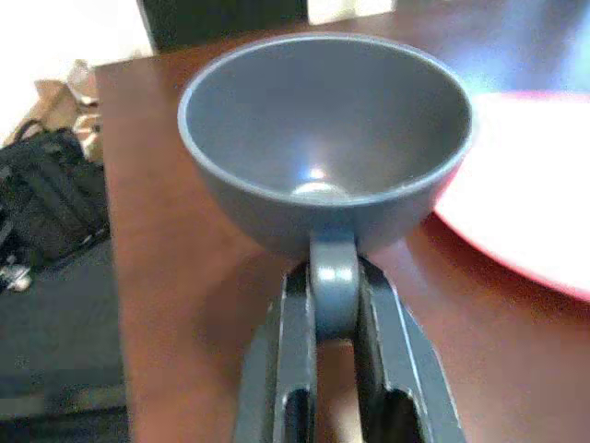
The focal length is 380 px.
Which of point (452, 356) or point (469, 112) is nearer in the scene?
point (469, 112)

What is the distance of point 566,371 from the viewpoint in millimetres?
166

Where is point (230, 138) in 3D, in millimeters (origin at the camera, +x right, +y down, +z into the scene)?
(-27, -33, 151)

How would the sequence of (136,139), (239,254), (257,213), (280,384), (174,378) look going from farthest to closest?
(136,139) → (239,254) → (174,378) → (257,213) → (280,384)

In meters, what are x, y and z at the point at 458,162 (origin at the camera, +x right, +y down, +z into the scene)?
(0.041, -0.015, 0.095)

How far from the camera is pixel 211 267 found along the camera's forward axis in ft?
0.734

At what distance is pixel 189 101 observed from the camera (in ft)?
0.394

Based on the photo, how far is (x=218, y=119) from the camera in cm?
14.2

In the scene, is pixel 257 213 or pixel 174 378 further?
pixel 174 378

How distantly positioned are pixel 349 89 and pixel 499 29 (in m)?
0.477

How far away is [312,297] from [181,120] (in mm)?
68

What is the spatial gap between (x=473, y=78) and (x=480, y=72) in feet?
0.065

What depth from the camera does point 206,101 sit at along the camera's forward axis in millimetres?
134

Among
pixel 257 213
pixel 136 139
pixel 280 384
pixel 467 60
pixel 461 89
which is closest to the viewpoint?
pixel 280 384

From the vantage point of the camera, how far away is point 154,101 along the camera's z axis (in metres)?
0.406

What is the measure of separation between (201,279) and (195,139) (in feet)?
0.376

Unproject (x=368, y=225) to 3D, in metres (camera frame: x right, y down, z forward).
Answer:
(0.017, 0.001, 0.094)

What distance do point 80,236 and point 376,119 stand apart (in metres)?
1.002

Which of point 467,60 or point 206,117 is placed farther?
point 467,60

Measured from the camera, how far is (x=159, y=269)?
0.224 metres

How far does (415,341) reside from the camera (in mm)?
73

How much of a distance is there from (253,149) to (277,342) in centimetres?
10.5

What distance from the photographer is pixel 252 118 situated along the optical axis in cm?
15.6
